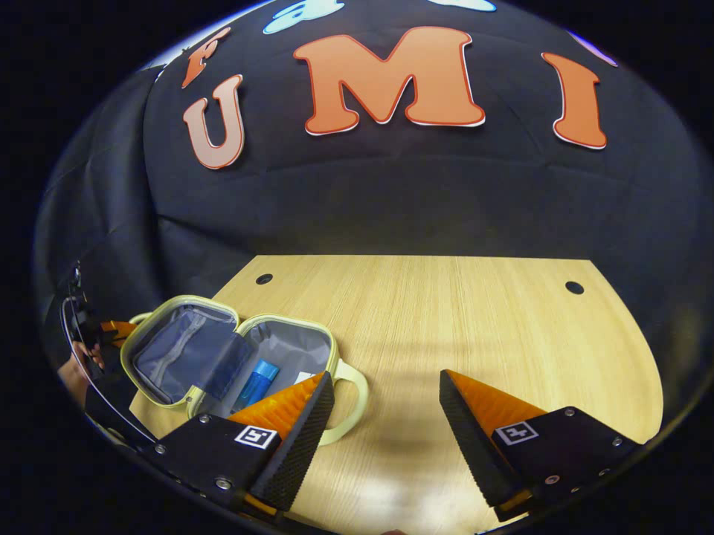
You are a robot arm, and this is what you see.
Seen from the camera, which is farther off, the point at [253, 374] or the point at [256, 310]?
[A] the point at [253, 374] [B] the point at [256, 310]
B
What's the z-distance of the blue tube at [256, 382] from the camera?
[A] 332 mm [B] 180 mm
A
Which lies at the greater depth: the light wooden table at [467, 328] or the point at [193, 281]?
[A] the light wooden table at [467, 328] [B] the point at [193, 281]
B
